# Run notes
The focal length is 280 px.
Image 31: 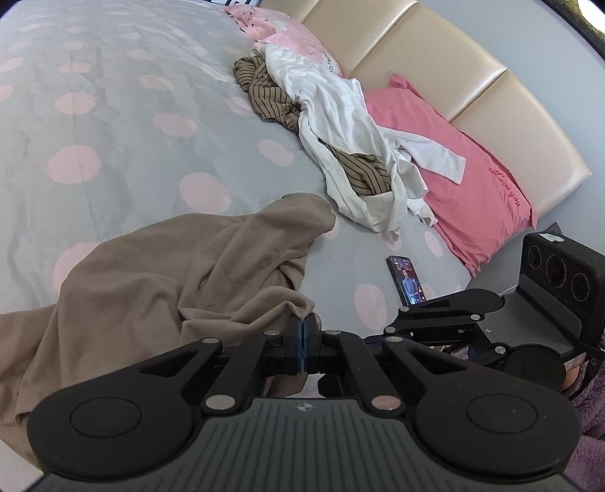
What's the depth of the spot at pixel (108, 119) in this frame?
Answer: roughly 307 mm
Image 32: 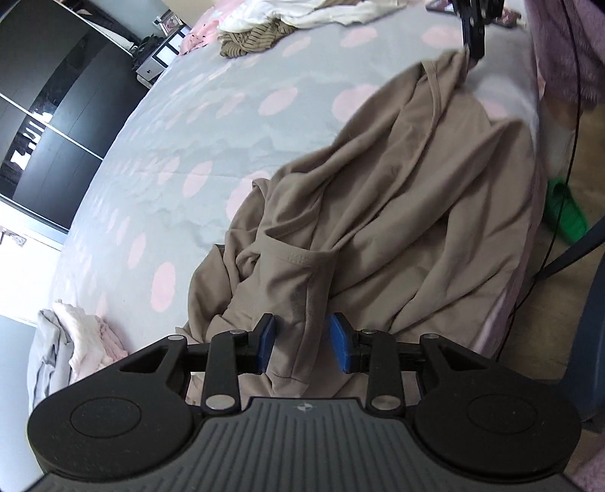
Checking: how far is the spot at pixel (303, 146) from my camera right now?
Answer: roughly 323 mm
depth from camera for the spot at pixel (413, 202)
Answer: roughly 177 mm
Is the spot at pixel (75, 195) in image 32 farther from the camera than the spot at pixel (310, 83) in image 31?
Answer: yes
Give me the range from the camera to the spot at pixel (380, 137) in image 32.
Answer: roughly 238 mm
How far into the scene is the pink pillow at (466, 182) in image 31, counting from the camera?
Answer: roughly 692 mm
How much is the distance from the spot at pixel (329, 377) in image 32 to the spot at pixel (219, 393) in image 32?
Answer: roughly 136 mm
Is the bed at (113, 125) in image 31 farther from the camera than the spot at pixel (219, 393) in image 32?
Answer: yes
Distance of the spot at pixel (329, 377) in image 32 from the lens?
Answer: roughly 183 mm
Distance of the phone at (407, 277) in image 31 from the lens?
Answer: roughly 475 mm
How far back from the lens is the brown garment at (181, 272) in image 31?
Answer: roughly 241 mm
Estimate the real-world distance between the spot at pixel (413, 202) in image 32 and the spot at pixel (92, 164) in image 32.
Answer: roughly 2638 mm
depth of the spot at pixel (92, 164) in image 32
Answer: roughly 1851 mm
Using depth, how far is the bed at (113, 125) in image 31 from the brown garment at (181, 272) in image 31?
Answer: roughly 267 mm
